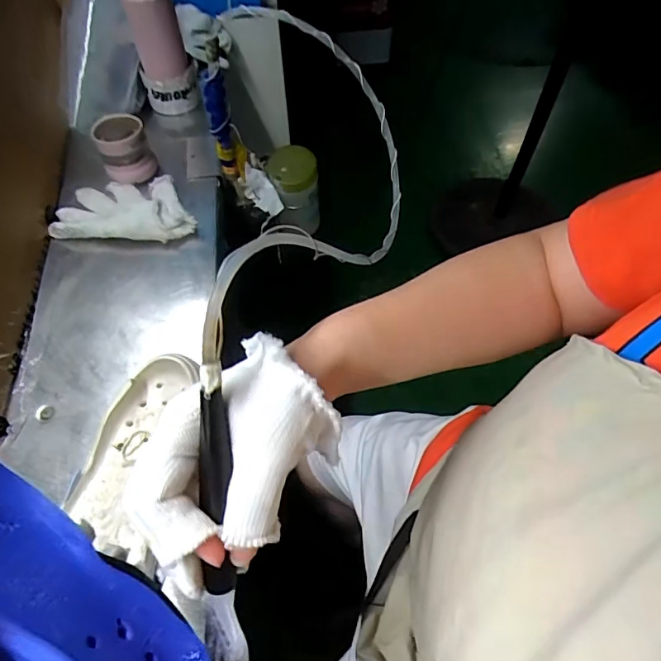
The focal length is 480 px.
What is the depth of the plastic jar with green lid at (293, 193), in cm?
77.5
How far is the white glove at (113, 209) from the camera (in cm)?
62.9
